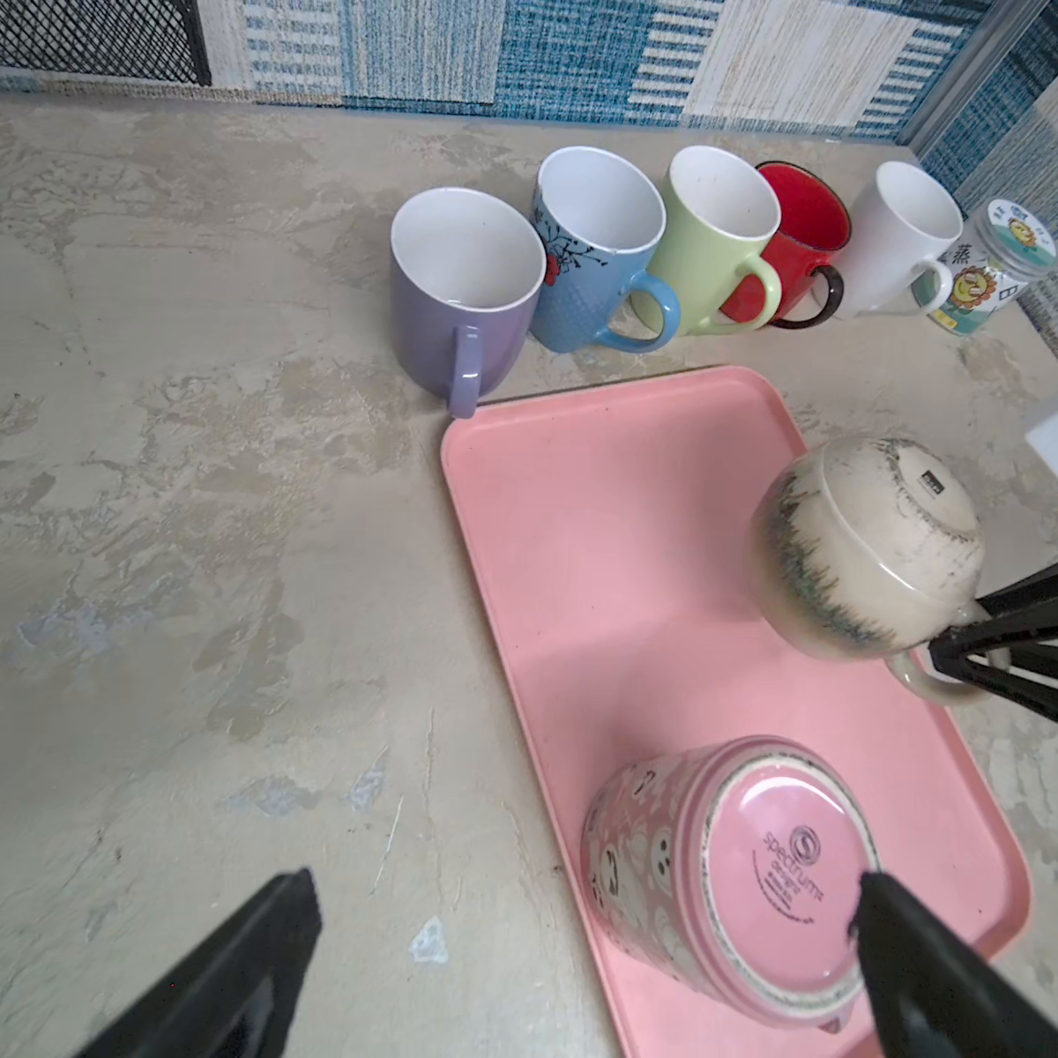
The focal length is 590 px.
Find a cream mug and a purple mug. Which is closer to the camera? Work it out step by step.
Cream mug: at (862, 531), depth ≈ 25.5 cm
Purple mug: at (469, 262), depth ≈ 37.9 cm
Comparison: 25.5 < 37.9
Closer: cream mug
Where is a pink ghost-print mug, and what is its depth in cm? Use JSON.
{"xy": [727, 835], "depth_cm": 20.8}
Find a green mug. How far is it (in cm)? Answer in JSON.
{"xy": [721, 200], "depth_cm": 43.2}
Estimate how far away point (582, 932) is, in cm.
28.7
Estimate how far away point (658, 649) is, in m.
0.356
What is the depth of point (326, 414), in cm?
35.9
